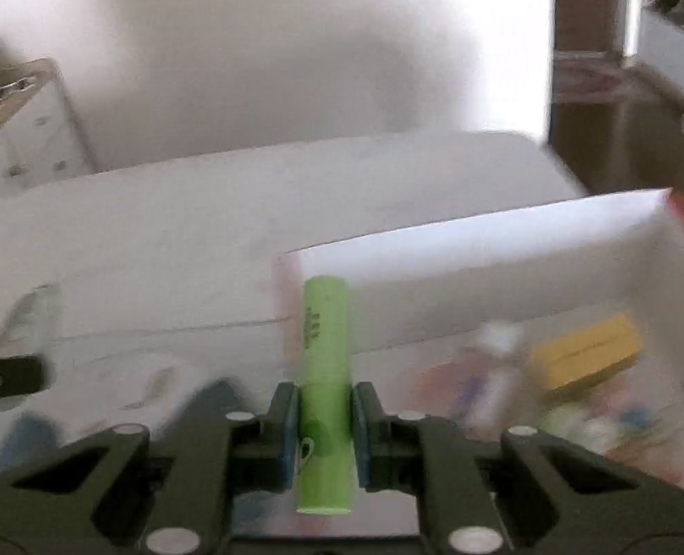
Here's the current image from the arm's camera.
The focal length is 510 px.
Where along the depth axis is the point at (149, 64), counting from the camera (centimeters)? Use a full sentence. The distance between the lens and the point at (149, 64) is 108.3 cm.
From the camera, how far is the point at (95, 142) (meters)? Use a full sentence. Seen from the camera, the point at (95, 142) lies at a depth of 1.200 m.
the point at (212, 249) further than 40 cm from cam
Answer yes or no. Yes
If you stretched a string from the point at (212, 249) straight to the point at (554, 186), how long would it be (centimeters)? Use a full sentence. distance from the point at (212, 249) to the point at (554, 186) is roughly 36.2 cm
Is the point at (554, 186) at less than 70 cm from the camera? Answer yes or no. Yes
